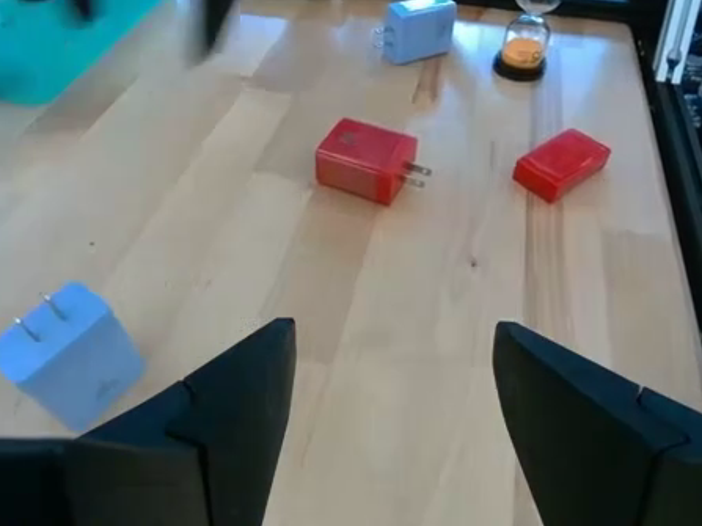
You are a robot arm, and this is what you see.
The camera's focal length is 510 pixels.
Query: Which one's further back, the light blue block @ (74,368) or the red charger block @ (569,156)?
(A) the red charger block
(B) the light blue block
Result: A
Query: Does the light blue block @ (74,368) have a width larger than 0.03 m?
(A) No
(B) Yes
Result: B
